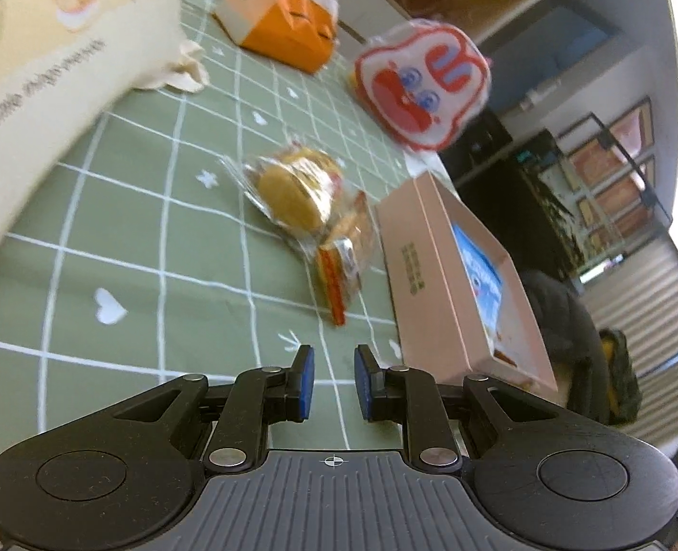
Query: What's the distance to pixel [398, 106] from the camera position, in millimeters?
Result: 525 millimeters
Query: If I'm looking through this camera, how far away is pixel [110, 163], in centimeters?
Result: 15.8 centimeters
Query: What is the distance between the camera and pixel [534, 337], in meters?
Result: 0.375 meters
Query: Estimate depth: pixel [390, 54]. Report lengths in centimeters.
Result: 48.3 centimeters
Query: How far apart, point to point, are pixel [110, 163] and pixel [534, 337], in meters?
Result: 0.438 meters
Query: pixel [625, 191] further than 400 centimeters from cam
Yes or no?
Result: No
